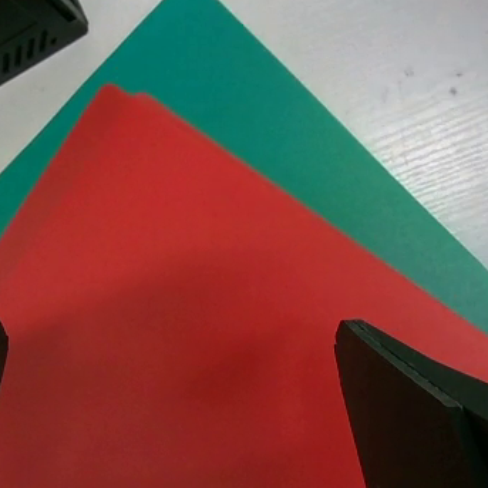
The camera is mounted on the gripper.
Input: What vertical direction in the picture is the green folder near (191, 56) from the red folder near (168, 461), up or down?
(A) down (B) up
Output: B
Input: which way would the red folder near (168, 461) have to go, left or right, to be in the middle of the frame horizontally?
(A) left (B) right
Output: B
